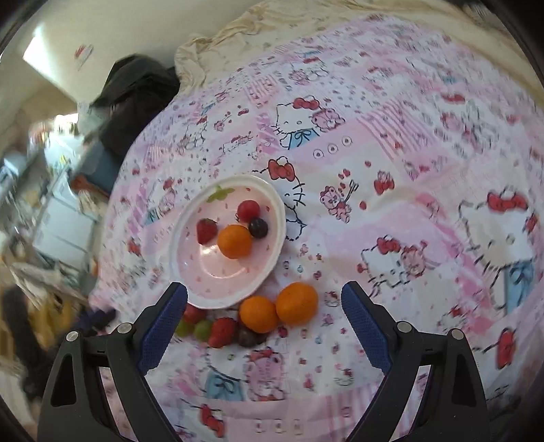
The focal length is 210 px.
Judging by eye, the spot at pixel column 281, row 267 is 9.3 in from the camera.
Seen from the camera, of the spot at pixel column 294, row 357 and the spot at pixel column 392, row 85 the further one is the spot at pixel column 392, row 85.
For the spot at pixel column 431, row 273 versus the spot at pixel column 311, row 162, the deeper object is the spot at pixel column 311, row 162.
The photo places the spot at pixel column 200, row 160 at a depth of 16.0 in.
The direct distance between the spot at pixel column 200, row 160 and the spot at pixel column 294, row 357 works out to 15.2 in.
The spot at pixel column 237, row 337 has a depth from the camera of 8.1 in.
The actual distance between the spot at pixel column 237, row 337 and the spot at pixel column 392, row 85 is close to 17.4 in.
